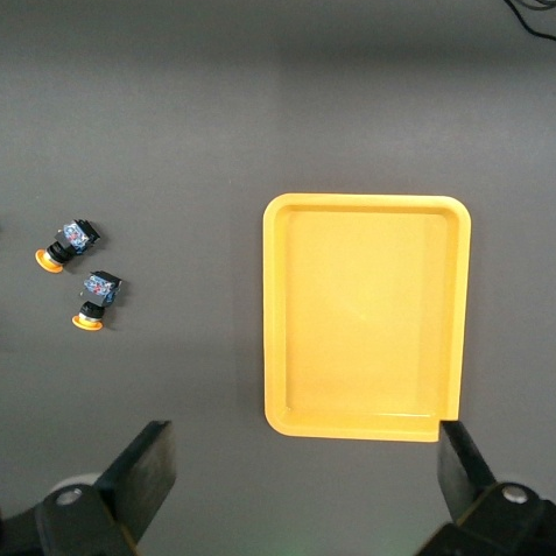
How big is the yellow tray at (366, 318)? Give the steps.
Real size: about 33.4 cm
Opposite edges: (361, 438), (367, 195)
Size in the image = sqrt((367 - 361)^2 + (438 - 195)^2) = 243 px
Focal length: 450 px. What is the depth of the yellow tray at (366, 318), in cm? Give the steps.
Distance from the camera = focal length * real size / size in the image = 450 * 33.4 / 243 = 61.9 cm
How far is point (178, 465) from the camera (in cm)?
68.5
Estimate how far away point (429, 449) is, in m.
0.653
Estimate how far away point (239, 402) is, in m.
0.662
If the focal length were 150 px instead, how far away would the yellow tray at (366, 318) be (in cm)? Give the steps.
Distance from the camera = focal length * real size / size in the image = 150 * 33.4 / 243 = 20.6 cm
